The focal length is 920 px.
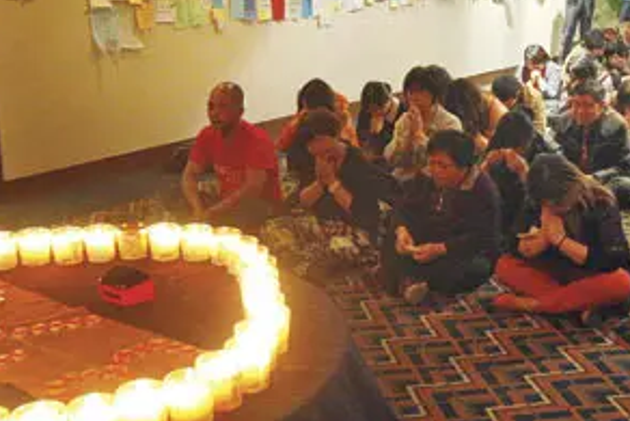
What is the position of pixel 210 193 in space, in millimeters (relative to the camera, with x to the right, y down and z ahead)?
(-530, -87, 4931)

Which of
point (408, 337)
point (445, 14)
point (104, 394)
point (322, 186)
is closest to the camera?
point (104, 394)

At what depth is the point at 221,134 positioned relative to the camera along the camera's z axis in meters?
4.85

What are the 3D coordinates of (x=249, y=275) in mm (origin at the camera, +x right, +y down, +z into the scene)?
(-163, 167, 2406)

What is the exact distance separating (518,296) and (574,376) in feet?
2.40

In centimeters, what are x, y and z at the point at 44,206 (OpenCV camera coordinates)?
(-170, -2, 623)

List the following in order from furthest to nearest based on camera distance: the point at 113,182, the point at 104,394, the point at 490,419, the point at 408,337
1. the point at 113,182
2. the point at 408,337
3. the point at 490,419
4. the point at 104,394

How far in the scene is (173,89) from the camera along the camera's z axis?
733 cm

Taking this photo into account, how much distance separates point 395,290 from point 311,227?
574 mm

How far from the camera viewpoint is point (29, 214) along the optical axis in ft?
19.8

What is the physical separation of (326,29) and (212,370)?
6944 mm

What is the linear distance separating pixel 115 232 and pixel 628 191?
3.66m

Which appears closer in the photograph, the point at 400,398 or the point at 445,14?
the point at 400,398

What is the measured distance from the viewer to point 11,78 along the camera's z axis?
6275 millimetres

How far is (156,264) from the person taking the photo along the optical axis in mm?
2660

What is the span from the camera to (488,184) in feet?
14.2

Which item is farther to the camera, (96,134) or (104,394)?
(96,134)

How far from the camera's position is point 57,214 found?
601 cm

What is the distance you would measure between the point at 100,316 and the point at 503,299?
234 centimetres

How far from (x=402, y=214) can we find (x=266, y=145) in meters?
0.84

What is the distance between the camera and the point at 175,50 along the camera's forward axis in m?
7.24

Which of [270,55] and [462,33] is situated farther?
[462,33]

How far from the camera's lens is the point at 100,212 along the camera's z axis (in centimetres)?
584
